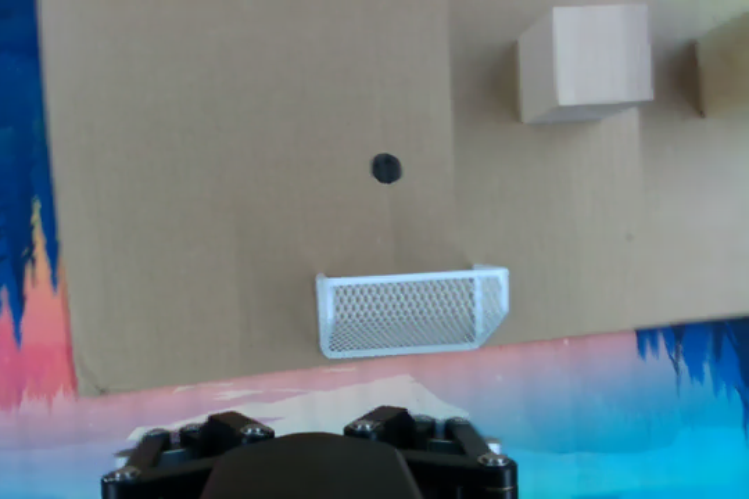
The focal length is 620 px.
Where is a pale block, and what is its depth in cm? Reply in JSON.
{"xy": [583, 49], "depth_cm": 38.2}
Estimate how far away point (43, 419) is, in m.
0.439
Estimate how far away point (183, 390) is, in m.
0.443
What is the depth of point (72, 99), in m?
0.432
